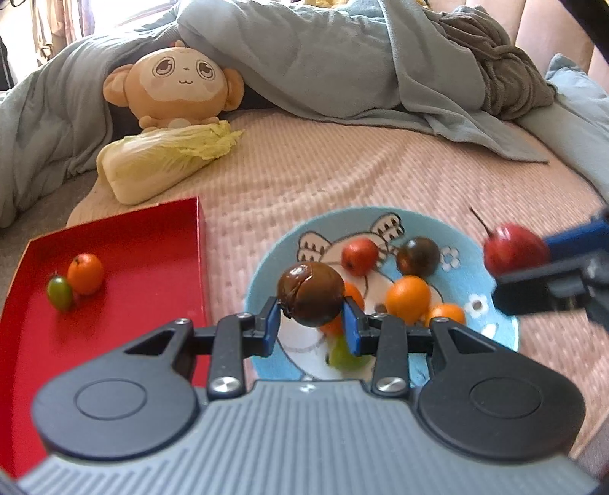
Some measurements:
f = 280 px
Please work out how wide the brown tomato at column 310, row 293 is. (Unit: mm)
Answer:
Close to 36 millimetres.
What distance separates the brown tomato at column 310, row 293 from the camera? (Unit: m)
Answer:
0.142 metres from the camera.
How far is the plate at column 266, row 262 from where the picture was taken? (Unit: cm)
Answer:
Approximately 21.1 centimetres.
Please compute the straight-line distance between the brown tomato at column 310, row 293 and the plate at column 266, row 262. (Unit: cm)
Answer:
That's roughly 7.8 centimetres.
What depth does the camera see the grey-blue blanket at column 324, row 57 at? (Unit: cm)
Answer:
Around 40.5 centimetres.
